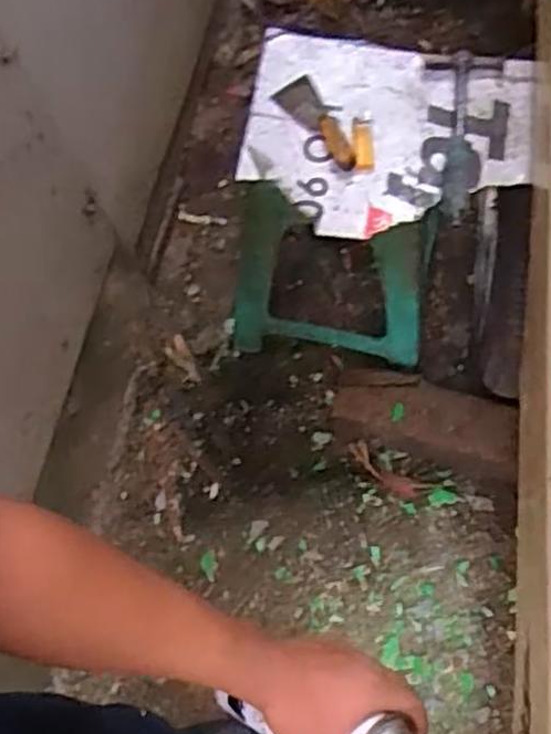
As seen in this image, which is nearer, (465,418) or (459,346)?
(465,418)

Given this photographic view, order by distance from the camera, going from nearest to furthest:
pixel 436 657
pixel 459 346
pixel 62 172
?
pixel 62 172
pixel 436 657
pixel 459 346

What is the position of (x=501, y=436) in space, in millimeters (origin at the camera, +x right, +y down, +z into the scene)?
(364, 112, 1233)

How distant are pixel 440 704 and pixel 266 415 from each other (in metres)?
0.556

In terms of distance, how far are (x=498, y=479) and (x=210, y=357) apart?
537 millimetres

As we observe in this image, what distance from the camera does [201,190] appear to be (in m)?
1.486

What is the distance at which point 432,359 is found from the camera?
1.420 m

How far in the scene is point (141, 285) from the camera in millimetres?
1443

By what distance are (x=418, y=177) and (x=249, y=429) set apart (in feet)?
1.868

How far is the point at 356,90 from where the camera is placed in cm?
104.1

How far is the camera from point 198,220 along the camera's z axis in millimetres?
1487

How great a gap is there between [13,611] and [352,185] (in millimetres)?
693

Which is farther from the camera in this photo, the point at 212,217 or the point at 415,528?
the point at 212,217

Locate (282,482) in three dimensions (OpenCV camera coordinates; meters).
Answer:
(0.016, 0.198, 1.340)

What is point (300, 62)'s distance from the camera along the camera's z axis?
41.61 inches

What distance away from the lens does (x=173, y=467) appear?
53.73 inches

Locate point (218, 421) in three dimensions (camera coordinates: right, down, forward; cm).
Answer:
(-9.3, 9.9, 139.0)

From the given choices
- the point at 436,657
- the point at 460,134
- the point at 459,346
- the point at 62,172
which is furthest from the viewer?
the point at 459,346

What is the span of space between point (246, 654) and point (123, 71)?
88.7cm

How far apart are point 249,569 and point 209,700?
208 mm

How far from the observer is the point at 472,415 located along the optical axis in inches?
49.61

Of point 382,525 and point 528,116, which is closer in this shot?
point 528,116

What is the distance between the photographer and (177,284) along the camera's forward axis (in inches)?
57.25
